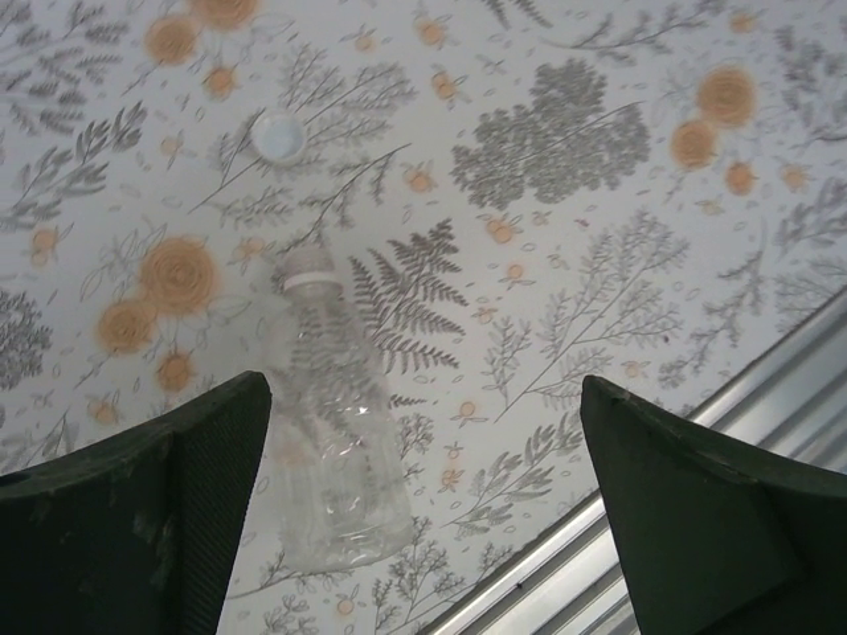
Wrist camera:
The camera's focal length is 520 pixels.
Where does the loose white cap sit laterally compared with the fingertips?
1. right 88 mm
2. left 88 mm
Answer: 2
How far must I push the gripper forward so the fingertips line up with the loose white cap?
1. 202 mm
2. 380 mm
Answer: 1
